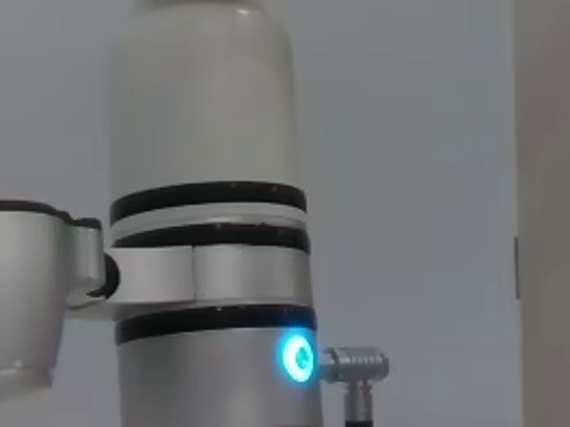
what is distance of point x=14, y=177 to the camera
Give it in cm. 89.5 cm or so.
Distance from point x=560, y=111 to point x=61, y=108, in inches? It comes to 44.1 in.
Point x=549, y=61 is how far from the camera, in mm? That's 1854 mm.
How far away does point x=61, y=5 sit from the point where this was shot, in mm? 878 mm from the camera.
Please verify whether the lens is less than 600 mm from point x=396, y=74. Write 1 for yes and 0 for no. 0
